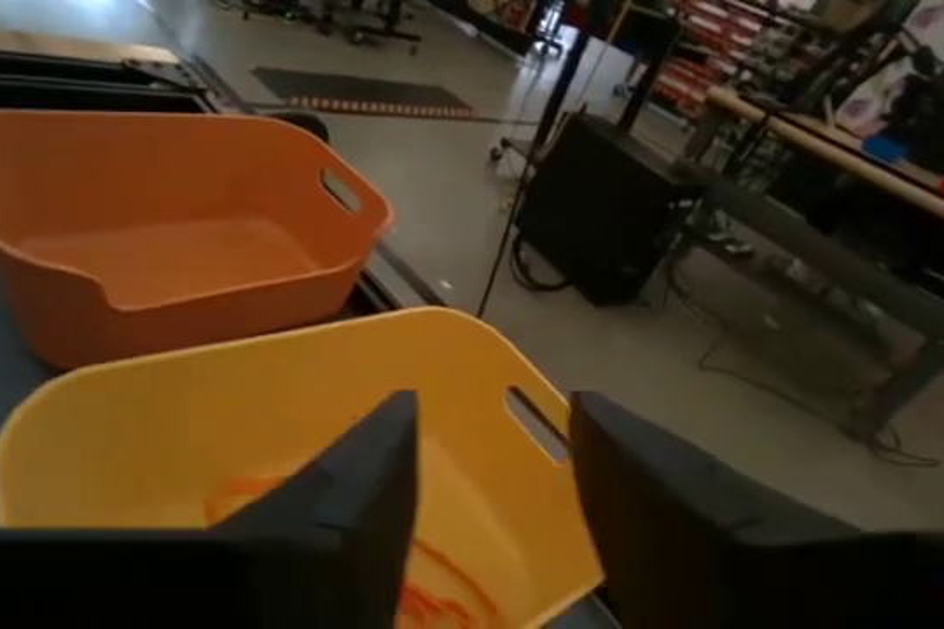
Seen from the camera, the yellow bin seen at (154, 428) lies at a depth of 216 millimeters.
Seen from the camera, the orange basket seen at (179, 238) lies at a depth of 383 millimeters.
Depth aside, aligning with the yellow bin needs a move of 121 millimeters left and 60 millimeters down.
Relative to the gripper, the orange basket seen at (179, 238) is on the left.
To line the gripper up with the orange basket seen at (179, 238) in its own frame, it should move 191 millimeters left and 29 millimeters down.
